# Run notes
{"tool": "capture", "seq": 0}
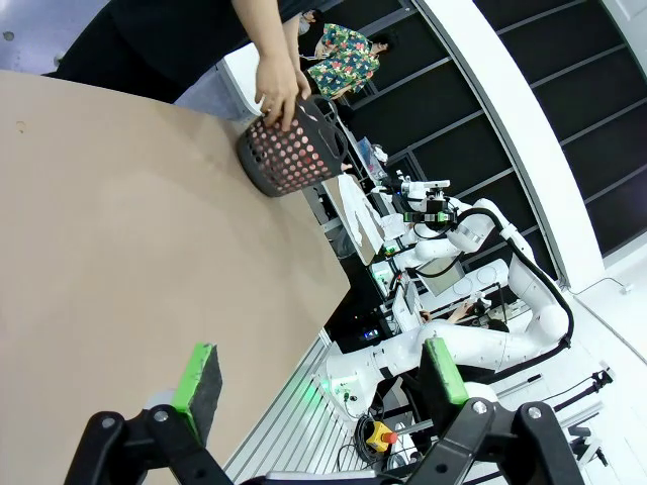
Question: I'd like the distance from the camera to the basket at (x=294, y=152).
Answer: 0.81 metres

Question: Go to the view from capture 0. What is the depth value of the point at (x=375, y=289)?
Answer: 2.05 metres

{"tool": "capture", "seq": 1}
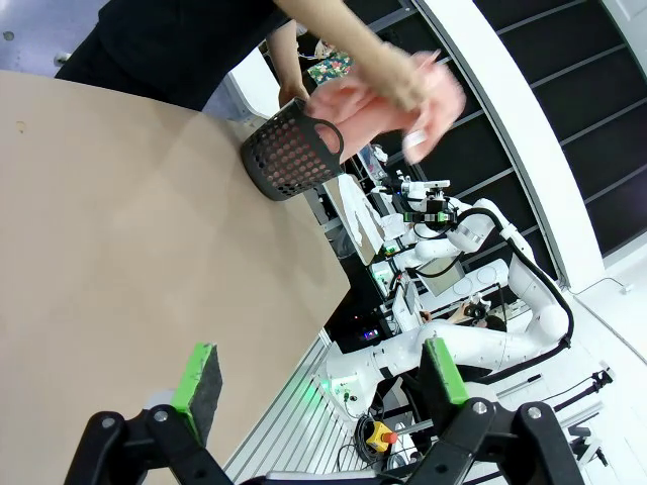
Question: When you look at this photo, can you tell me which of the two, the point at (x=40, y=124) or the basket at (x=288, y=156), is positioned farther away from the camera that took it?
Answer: the basket at (x=288, y=156)

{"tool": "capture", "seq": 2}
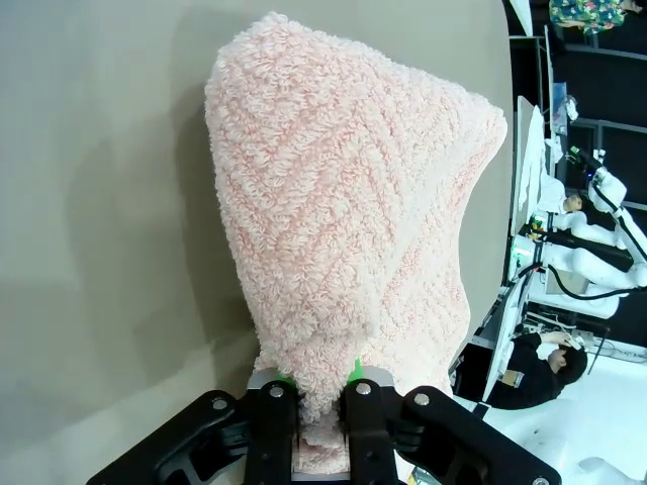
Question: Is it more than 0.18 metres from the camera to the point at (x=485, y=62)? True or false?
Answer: true

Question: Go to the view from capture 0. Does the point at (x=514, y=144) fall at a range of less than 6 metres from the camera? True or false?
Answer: true

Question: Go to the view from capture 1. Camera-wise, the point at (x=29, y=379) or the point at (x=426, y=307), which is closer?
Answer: the point at (x=29, y=379)

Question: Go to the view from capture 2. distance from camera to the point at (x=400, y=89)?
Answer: 0.12 metres

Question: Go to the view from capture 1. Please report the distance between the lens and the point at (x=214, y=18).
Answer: 0.56 metres

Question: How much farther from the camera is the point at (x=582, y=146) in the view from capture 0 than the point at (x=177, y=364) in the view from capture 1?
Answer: 3.04 metres

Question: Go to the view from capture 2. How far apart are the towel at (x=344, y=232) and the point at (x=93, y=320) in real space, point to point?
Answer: 0.09 metres

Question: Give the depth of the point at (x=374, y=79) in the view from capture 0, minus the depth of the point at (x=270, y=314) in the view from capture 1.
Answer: 3.40 metres

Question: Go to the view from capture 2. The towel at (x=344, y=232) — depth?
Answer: 0.11 metres

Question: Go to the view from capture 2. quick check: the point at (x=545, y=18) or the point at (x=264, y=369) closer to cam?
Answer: the point at (x=264, y=369)

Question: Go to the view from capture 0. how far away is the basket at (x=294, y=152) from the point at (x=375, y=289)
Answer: 1.37 metres

